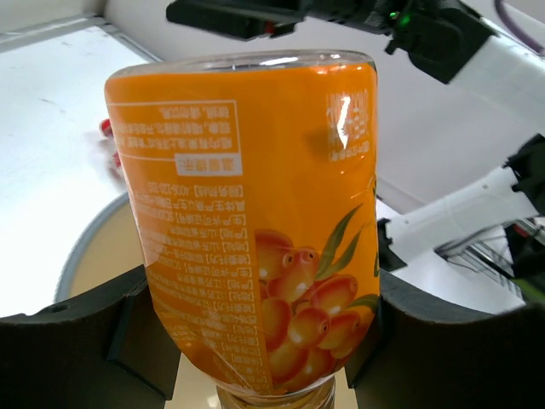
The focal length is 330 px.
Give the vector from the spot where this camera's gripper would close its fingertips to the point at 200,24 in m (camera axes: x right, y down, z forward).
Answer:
(-0.064, -0.189, 0.159)

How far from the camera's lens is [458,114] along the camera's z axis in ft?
2.28

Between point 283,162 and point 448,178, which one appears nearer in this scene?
point 283,162

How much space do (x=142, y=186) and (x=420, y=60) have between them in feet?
1.10

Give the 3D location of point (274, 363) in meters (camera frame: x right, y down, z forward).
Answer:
(0.000, 0.035, 0.075)

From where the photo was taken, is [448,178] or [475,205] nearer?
[475,205]

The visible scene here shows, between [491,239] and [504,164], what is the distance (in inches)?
27.85

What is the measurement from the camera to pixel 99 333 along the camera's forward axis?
69 millimetres

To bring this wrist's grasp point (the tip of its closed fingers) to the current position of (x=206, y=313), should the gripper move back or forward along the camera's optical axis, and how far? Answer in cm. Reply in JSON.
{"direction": "back", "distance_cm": 7.5}

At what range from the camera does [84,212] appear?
0.47 meters

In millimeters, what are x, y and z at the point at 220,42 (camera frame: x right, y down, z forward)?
(-126, -383, 759)

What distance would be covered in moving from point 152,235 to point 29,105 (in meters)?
0.61

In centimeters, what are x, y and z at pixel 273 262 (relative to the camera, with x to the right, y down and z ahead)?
(0.0, 1.1, 6.8)

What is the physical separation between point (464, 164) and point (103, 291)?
829 mm

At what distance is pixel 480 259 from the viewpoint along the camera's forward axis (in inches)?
36.49

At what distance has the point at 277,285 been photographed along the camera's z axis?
70 mm

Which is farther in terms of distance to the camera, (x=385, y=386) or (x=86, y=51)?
(x=86, y=51)

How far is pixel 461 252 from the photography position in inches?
34.70

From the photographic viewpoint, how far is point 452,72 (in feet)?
1.07

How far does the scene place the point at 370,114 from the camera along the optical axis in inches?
2.72

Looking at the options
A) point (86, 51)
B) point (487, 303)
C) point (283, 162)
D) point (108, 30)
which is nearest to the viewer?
point (283, 162)

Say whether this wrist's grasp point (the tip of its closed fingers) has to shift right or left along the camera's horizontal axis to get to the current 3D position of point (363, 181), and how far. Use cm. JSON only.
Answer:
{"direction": "right", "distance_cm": 2.5}

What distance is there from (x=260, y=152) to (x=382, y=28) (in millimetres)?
328

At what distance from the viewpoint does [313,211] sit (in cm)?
6.7

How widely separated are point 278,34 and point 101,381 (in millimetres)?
310

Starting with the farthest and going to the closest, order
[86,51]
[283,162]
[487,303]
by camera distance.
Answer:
[487,303], [86,51], [283,162]

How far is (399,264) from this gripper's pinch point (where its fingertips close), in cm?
44.6
